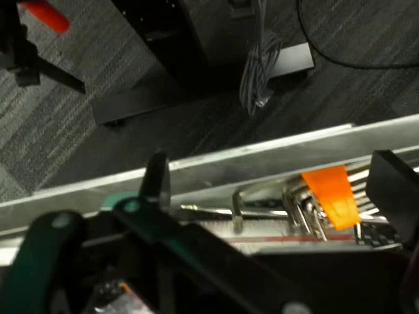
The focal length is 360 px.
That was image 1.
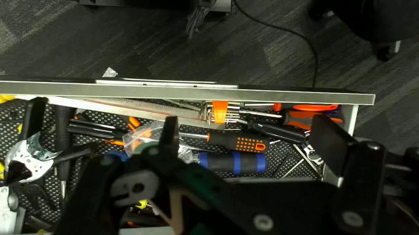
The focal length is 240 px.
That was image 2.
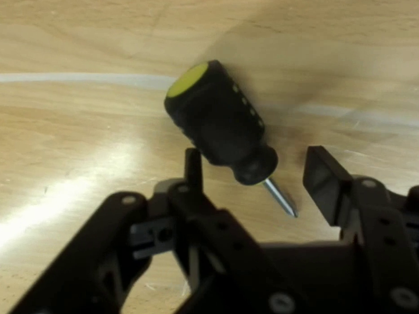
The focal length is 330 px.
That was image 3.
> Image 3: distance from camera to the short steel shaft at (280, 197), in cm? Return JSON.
{"estimate_cm": 18.6}
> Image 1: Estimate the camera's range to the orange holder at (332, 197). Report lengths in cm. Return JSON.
{"estimate_cm": 21.2}
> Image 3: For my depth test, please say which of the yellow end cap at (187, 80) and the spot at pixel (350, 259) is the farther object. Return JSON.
{"estimate": "yellow end cap at (187, 80)"}
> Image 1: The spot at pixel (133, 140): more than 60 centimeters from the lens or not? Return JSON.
{"estimate": true}
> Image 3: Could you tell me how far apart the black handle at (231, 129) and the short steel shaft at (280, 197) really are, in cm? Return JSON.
{"estimate_cm": 5.7}
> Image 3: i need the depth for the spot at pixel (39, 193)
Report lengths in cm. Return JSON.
{"estimate_cm": 21.4}
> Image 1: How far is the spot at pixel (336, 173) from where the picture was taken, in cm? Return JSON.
{"estimate_cm": 21.2}
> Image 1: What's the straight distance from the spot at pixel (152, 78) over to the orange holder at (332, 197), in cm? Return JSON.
{"estimate_cm": 99.7}
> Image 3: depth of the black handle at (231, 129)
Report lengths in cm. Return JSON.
{"estimate_cm": 15.3}
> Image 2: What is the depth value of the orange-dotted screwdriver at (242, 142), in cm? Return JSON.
{"estimate_cm": 40.0}
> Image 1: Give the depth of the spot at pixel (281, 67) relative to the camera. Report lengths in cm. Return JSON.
{"estimate_cm": 98.5}
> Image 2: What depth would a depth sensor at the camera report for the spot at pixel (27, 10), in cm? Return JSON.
{"estimate_cm": 104.6}
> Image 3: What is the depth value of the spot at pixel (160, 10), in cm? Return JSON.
{"estimate_cm": 15.6}
